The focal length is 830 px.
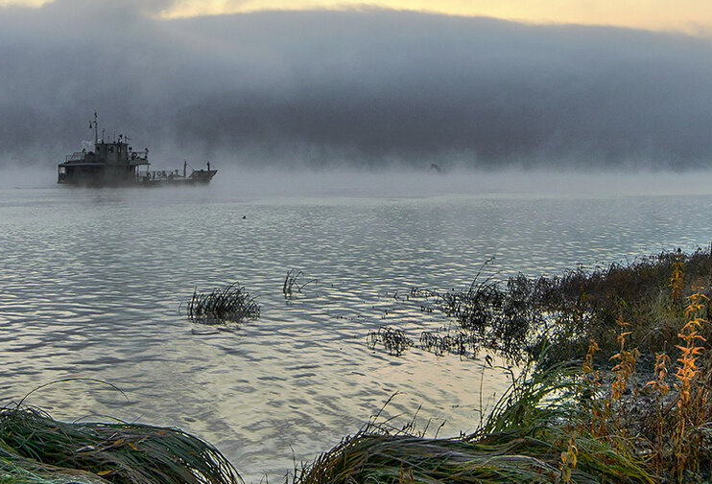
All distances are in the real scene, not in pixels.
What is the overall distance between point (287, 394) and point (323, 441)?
2.73 metres

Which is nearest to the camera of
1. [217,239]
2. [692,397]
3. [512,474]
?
[512,474]

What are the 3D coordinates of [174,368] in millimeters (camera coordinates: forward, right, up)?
(16203, -3630, -2529)

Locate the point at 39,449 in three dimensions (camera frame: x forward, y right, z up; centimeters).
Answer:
(859, -340, -223)

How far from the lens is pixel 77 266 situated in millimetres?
34711

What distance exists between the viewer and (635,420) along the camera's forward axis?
10.3 meters

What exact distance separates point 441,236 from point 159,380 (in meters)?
38.1

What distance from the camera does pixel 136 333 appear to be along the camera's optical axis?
785 inches

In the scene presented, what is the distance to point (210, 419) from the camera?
12629 mm

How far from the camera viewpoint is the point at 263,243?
45984 mm

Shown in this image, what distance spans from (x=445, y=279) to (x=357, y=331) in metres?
10.9

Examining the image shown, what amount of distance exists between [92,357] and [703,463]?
486 inches

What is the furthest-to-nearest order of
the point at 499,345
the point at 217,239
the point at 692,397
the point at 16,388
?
the point at 217,239
the point at 499,345
the point at 16,388
the point at 692,397

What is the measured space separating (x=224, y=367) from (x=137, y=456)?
7601mm

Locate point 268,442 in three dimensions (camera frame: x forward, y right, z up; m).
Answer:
(11.36, -1.23, -2.80)

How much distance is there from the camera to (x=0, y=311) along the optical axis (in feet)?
74.3

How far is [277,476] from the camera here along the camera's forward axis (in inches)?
390

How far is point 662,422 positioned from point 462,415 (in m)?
5.17

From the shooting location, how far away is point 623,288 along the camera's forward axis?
914 inches

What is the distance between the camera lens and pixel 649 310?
1849cm

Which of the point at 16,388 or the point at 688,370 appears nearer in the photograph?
the point at 688,370

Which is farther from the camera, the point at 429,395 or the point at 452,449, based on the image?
the point at 429,395

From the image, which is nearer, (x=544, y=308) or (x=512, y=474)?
(x=512, y=474)
